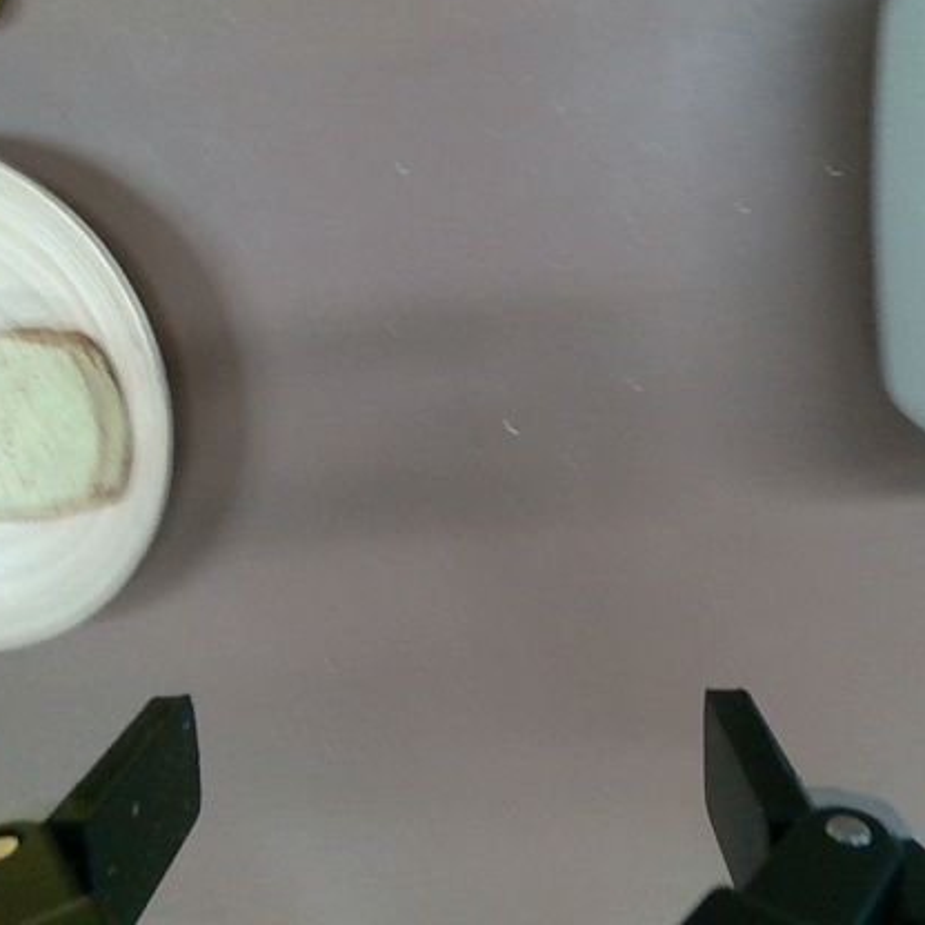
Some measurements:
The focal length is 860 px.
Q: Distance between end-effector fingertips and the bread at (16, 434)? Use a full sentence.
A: The bread at (16, 434) lies roughly 0.416 meters from the fingertips.
